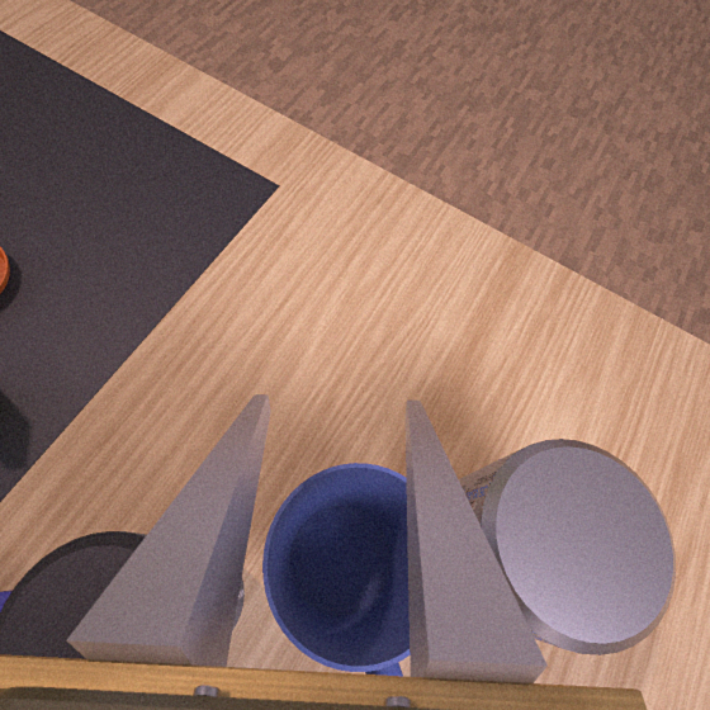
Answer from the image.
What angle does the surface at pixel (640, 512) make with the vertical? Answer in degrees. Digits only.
90
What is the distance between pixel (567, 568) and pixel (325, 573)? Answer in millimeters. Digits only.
134
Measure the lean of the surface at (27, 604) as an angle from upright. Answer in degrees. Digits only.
90
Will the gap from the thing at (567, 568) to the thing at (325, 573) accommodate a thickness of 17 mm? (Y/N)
N
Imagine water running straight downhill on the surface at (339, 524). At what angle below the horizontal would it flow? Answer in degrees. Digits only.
0
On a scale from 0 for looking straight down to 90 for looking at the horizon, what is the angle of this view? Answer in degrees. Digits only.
23
